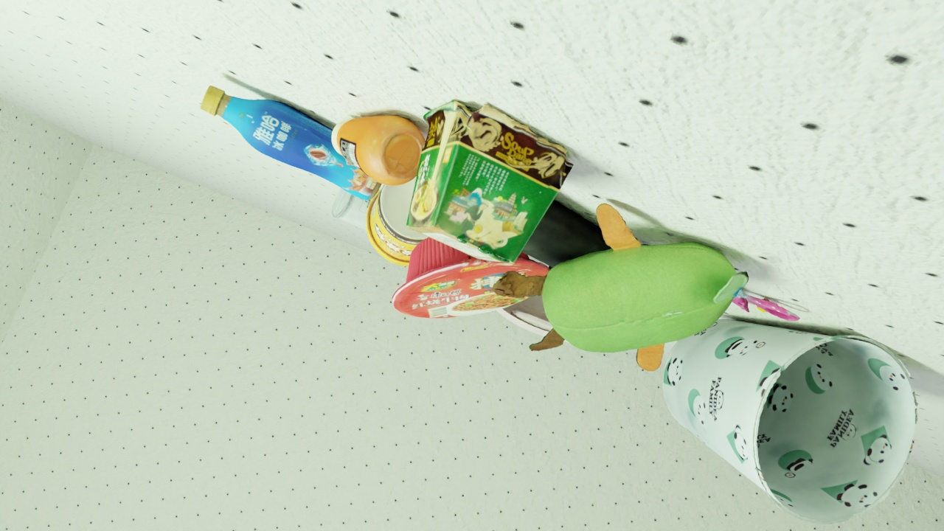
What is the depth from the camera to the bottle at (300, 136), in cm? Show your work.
Opposite edges: (203, 98), (377, 186)
Real size across the line of sight ~ 23.0 cm
Size in pixels = sqrt((377 - 203)**2 + (186 - 98)**2) = 195 px
Focal length ~ 680 px
Depth = focal length * real size / size in pixels = 680 * 23.0 / 195 = 80.2 cm
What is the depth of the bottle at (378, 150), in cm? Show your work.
Opposite edges: (331, 142), (424, 142)
Real size across the line of sight ~ 9.5 cm
Size in pixels = 424 - 331 = 93 px
Depth = focal length * real size / size in pixels = 680 * 9.5 / 93 = 69.5 cm
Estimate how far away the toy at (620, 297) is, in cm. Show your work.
Opposite edges: (493, 289), (747, 277)
Real size across the line of sight ~ 26.4 cm
Size in pixels = sqrt((747 - 493)**2 + (289 - 277)**2) = 254 px
Depth = focal length * real size / size in pixels = 680 * 26.4 / 254 = 70.7 cm
